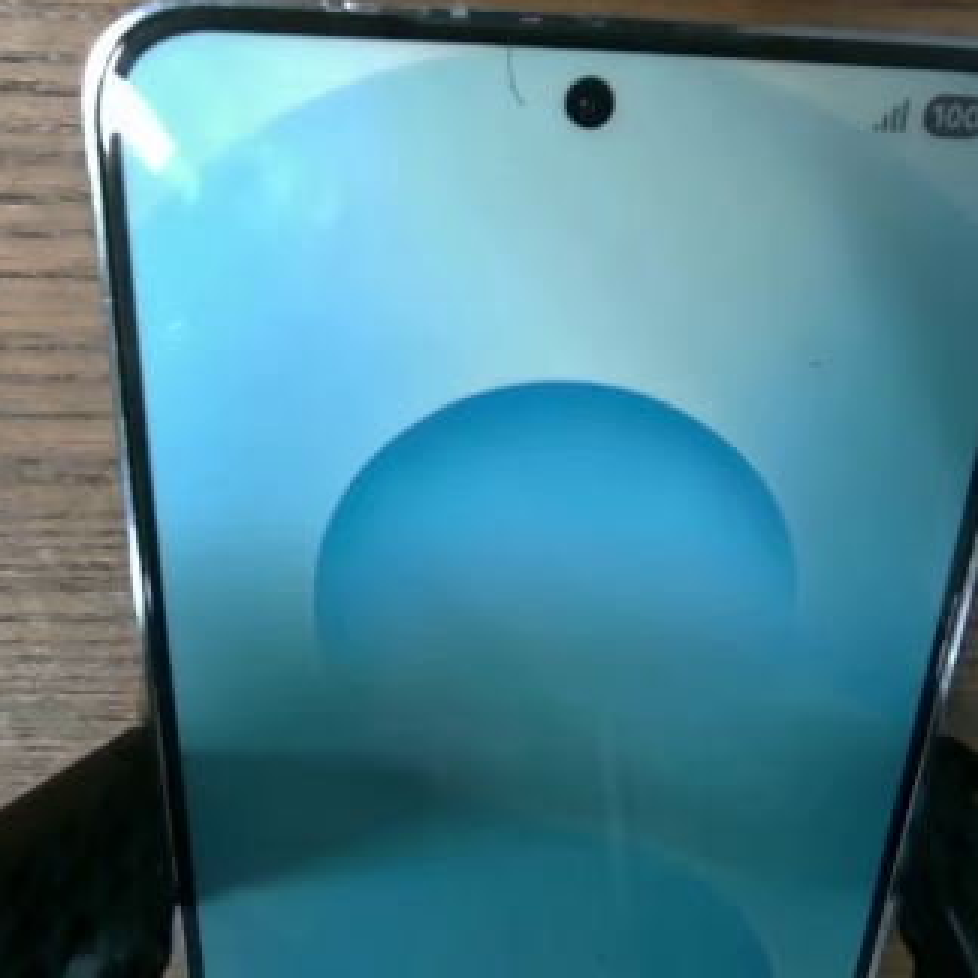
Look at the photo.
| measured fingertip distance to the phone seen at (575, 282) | 0.051 m |
